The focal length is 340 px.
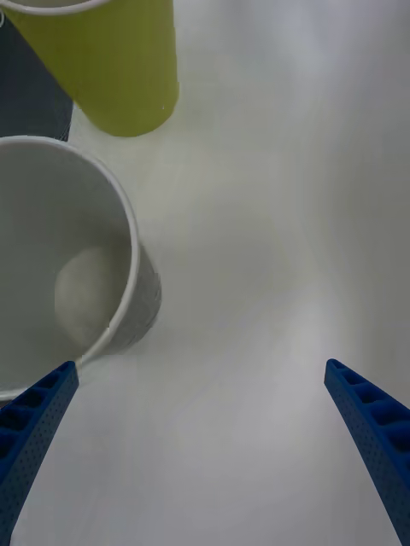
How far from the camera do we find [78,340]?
469 millimetres

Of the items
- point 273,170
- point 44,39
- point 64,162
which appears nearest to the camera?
point 64,162

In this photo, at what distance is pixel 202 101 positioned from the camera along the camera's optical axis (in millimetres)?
545

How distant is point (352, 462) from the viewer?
1.380 feet

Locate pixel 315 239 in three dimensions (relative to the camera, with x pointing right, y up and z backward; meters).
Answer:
(0.162, 0.052, -0.485)

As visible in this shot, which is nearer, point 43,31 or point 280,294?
point 43,31

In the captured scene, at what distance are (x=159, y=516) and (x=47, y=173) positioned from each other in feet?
1.424

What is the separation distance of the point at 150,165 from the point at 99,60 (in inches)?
7.06

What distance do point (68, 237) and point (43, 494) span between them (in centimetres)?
34.9

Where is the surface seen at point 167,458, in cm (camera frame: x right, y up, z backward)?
(-4.7, -24.4, -44.2)

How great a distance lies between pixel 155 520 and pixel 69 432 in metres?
0.161

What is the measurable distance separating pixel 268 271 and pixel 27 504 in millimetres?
457

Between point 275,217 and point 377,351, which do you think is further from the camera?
point 275,217

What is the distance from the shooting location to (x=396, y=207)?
487 millimetres

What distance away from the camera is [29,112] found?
54.8cm

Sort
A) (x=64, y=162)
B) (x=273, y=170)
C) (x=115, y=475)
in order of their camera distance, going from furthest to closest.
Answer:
1. (x=273, y=170)
2. (x=115, y=475)
3. (x=64, y=162)

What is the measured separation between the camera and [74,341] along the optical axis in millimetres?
468

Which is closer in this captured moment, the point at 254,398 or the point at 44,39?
the point at 44,39

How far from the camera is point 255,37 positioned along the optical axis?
0.563 meters

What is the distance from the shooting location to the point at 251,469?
429 mm

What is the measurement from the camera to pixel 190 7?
584mm

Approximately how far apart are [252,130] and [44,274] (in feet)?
1.247

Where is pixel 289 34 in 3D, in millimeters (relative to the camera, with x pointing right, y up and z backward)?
(144, 406, -560)
